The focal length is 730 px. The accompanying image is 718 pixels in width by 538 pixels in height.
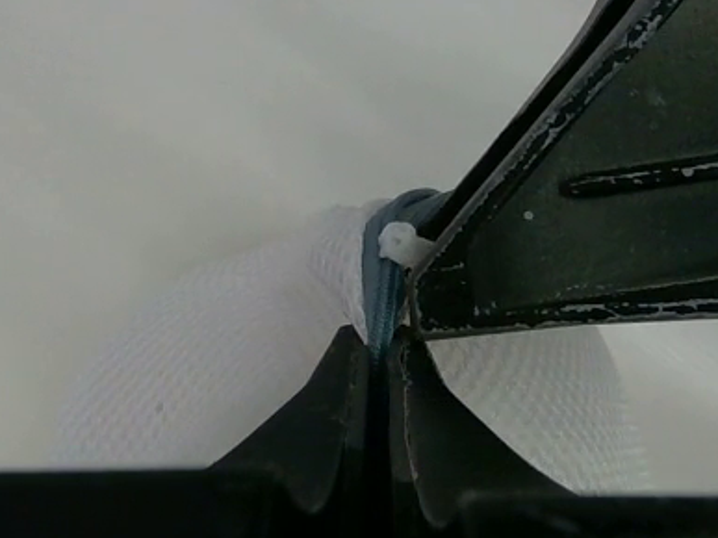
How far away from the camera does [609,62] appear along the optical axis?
0.373ft

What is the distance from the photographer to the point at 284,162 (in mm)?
400

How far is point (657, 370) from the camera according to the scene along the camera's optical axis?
1.222 ft

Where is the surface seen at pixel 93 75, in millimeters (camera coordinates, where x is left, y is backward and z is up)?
(151, -411, 110)

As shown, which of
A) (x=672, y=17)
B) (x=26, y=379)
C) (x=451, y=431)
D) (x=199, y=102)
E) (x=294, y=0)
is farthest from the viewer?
(x=294, y=0)

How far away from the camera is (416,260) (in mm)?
145

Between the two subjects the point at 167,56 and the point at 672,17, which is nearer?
the point at 672,17

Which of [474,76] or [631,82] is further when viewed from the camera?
[474,76]

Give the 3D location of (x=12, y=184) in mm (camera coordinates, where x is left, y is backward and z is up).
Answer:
(180, -377, 44)

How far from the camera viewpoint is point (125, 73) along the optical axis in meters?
0.414

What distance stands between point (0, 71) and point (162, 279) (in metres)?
0.160

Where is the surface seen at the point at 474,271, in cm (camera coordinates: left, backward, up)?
(-2.1, -12.9, 0.0)

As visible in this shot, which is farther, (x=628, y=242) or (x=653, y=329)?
(x=653, y=329)

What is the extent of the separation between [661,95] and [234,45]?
354mm

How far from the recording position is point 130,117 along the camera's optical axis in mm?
402

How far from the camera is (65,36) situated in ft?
1.381

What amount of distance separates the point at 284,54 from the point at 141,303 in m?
0.175

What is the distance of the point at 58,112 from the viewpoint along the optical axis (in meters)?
0.398

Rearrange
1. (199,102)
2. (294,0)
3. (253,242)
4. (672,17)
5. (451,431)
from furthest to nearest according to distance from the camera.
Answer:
(294,0) > (199,102) > (253,242) > (672,17) > (451,431)

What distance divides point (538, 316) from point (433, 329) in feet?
0.062

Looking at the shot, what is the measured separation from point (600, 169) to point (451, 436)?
2.26 inches

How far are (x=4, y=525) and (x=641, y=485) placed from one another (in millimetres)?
29

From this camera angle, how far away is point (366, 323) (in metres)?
0.140
